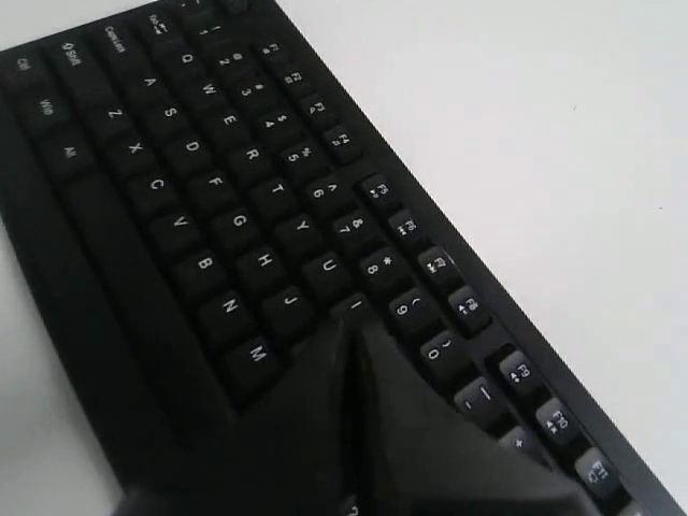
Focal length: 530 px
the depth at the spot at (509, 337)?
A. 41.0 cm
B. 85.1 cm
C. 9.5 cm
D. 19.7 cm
D. 19.7 cm
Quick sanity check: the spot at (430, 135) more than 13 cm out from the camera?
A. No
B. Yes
B. Yes
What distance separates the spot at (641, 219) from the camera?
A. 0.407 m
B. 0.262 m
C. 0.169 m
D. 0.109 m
B. 0.262 m
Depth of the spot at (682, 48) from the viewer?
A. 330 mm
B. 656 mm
A. 330 mm
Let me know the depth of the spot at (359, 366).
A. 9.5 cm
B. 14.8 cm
A. 9.5 cm
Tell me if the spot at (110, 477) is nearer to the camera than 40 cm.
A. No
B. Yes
B. Yes
